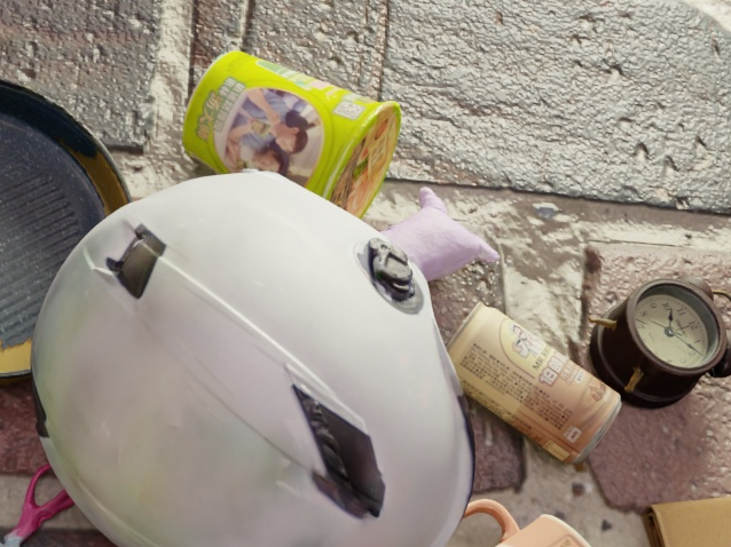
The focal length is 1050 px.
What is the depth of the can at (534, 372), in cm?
70.3
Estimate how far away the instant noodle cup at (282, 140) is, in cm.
72.2
